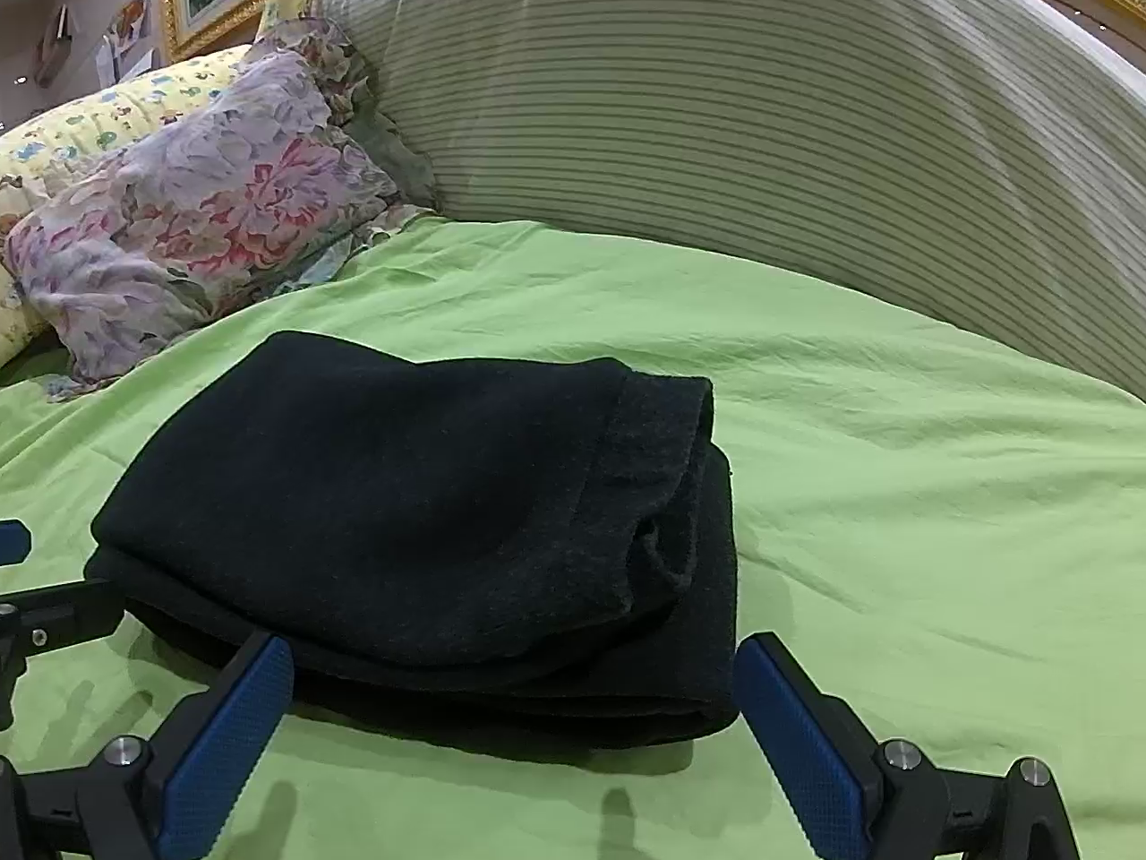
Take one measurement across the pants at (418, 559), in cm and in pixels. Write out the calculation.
True size ≈ 12.6 cm
Opposite edges: (403, 732), (436, 361)
Apparent size = √((436 − 403)² + (732 − 361)²) = 372 px
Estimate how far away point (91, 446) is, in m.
0.300
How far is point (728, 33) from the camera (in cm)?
25.9
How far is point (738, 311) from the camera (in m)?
0.311
